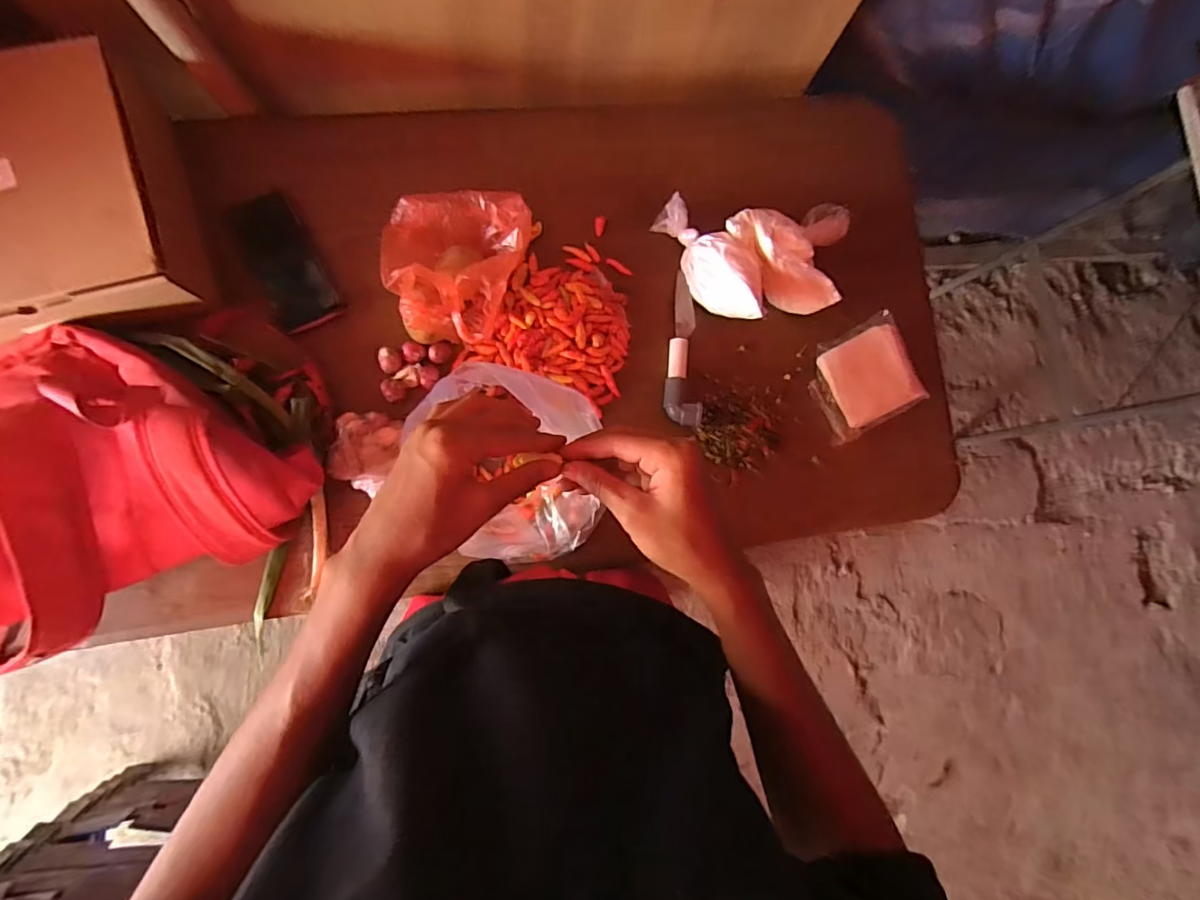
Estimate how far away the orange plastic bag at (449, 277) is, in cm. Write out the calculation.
Endpoints: (381, 234), (539, 234)
True span ~ 18.1 cm
Apparent span = 539 - 381 = 158 px
Focal length ~ 540 px
Depth = focal length * true span / apparent span = 540 * 18.1 / 158 = 61.9 cm
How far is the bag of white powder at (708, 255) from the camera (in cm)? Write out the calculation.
Endpoints: (651, 225), (764, 314)
True span ~ 17.9 cm
Apparent span = sqrt((764 - 651)**2 + (314 - 225)**2) = 144 px
Depth = focal length * true span / apparent span = 540 * 17.9 / 144 = 67.1 cm
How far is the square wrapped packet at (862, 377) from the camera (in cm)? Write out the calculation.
Endpoints: (812, 397), (905, 345)
True span ~ 13.9 cm
Apparent span = sqrt((905 - 812)**2 + (397 - 345)**2) = 107 px
Depth = focal length * true span / apparent span = 540 * 13.9 / 107 = 70.1 cm
